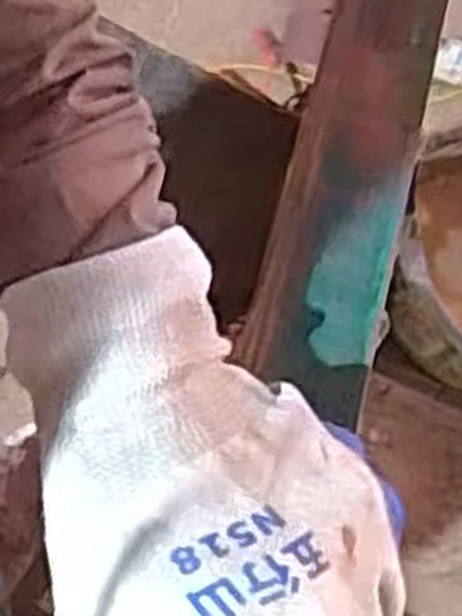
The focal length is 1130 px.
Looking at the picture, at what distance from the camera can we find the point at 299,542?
29.5 cm

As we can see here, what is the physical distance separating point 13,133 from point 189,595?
13.0cm

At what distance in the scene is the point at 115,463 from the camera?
302 millimetres

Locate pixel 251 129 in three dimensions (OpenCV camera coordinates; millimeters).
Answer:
(14, -121, 766)

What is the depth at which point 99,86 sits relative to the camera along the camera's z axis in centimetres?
32.1

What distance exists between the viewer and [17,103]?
31.1 cm

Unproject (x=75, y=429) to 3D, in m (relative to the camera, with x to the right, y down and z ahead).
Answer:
(-0.042, 0.032, 0.305)

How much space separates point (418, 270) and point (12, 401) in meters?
0.766

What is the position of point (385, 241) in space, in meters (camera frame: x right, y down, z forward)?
(0.050, -0.022, 0.370)

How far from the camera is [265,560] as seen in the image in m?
0.290

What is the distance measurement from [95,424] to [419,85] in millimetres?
176

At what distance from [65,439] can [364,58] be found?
6.97 inches

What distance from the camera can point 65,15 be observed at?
0.319m

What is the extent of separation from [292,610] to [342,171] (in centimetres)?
15.0

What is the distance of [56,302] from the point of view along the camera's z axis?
0.999 feet

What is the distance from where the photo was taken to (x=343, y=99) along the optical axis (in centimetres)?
39.0

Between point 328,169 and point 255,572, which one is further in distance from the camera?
point 328,169

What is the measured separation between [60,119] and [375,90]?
12.7 centimetres

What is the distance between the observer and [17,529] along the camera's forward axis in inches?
51.37

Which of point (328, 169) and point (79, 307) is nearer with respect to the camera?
point (79, 307)
